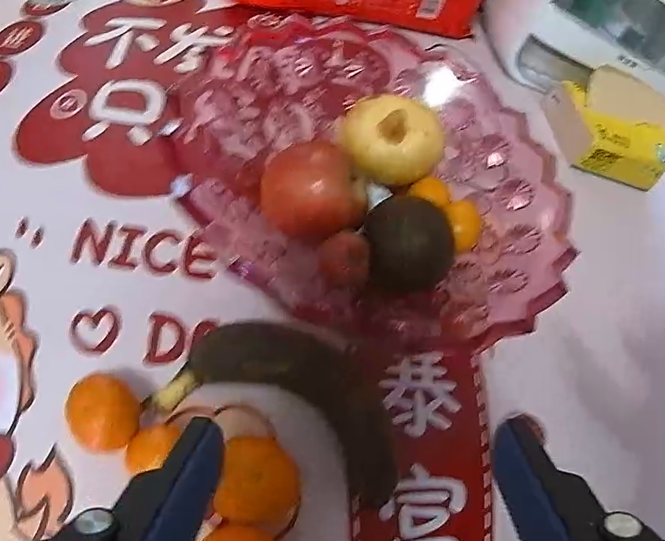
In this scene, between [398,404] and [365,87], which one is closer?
[398,404]

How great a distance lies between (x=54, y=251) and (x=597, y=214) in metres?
0.47

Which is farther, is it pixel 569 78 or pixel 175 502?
pixel 569 78

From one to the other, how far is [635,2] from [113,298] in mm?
565

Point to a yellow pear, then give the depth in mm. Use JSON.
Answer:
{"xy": [391, 139], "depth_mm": 318}

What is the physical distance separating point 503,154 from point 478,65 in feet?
0.70

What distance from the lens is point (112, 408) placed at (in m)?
0.20

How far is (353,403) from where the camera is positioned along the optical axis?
0.24 meters

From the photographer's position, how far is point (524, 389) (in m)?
0.31

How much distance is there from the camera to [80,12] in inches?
15.10

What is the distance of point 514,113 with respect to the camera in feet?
1.16

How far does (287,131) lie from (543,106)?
323 mm

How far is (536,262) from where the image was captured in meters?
0.30

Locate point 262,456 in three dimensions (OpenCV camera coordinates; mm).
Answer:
(-33, 86, 212)

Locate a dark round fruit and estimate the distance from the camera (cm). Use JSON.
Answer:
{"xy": [407, 246], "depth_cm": 26.5}

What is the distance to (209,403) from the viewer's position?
0.820 feet

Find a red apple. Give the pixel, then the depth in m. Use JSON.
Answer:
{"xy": [306, 191], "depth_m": 0.271}

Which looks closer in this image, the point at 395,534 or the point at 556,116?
the point at 395,534

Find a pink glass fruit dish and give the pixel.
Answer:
[521, 210]

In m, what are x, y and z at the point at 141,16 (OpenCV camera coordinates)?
(-0.186, -0.248, 0.398)

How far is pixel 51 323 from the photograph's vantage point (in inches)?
9.61

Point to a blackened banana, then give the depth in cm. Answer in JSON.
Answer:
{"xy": [309, 380], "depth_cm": 24.6}
